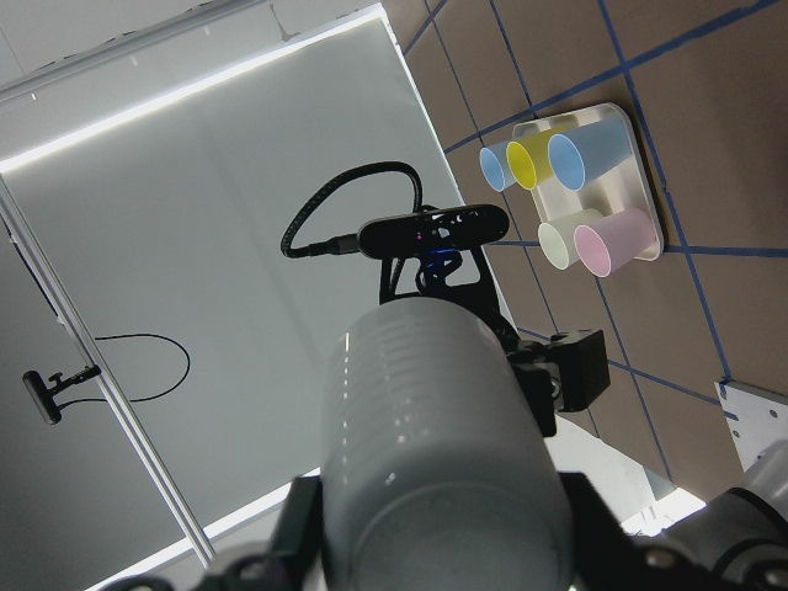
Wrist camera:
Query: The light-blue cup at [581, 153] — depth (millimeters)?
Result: 693 mm
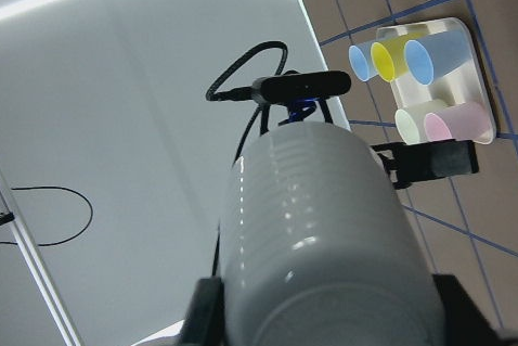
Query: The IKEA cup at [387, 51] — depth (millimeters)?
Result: 890 mm
